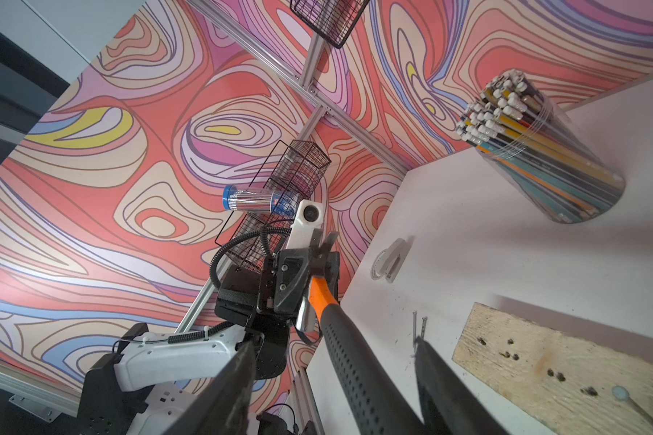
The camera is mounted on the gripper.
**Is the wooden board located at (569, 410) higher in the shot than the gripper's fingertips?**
No.

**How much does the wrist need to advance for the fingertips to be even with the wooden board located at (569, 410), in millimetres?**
About 55 millimetres along the axis.

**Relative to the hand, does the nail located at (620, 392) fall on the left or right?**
Hmm, right.

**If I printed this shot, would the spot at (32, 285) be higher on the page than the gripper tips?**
Yes.

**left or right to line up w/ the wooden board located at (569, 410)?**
Right.

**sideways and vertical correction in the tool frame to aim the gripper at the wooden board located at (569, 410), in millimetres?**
You'd move 196 millimetres right and 139 millimetres down.

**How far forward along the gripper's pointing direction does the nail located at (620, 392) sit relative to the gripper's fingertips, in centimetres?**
That'd be 5.1 centimetres.

